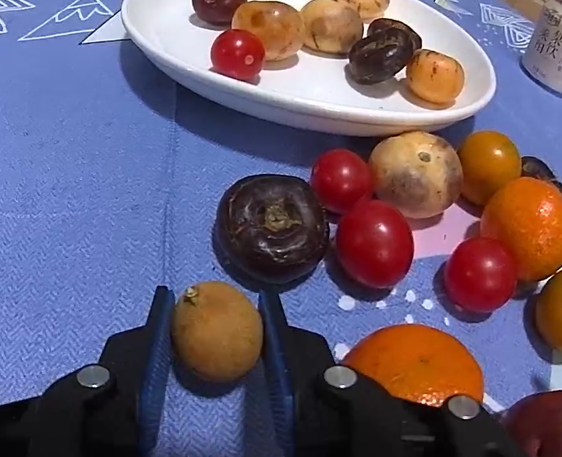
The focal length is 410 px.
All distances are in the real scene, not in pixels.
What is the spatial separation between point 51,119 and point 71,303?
118 millimetres

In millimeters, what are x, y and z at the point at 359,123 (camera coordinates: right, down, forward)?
(35, -46, 175)

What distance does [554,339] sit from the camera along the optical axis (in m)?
0.143

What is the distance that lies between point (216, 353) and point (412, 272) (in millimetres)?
99

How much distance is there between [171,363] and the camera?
127mm

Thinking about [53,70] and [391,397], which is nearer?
[391,397]

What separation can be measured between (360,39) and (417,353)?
0.661 ft

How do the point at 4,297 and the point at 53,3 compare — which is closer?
the point at 4,297

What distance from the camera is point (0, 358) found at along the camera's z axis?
0.113m

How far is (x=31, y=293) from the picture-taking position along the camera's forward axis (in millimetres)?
131

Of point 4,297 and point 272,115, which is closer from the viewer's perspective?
point 4,297

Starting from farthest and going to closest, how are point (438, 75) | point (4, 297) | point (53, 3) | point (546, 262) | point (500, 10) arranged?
1. point (500, 10)
2. point (53, 3)
3. point (438, 75)
4. point (546, 262)
5. point (4, 297)

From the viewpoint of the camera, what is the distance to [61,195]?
163 millimetres

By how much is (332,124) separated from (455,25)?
20.2cm

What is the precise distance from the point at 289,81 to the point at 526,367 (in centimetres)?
19.8

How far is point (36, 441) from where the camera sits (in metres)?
0.055

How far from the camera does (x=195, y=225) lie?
0.165 meters

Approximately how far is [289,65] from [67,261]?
0.179 m

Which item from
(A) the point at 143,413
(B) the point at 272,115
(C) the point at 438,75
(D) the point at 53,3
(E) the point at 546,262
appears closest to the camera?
(A) the point at 143,413

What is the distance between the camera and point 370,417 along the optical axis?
7.1 centimetres

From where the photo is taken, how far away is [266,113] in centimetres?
18.3

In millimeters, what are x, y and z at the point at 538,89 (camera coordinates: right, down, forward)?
(263, -129, 332)

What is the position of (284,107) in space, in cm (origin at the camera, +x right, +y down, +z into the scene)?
(0.2, -5.2, 17.1)
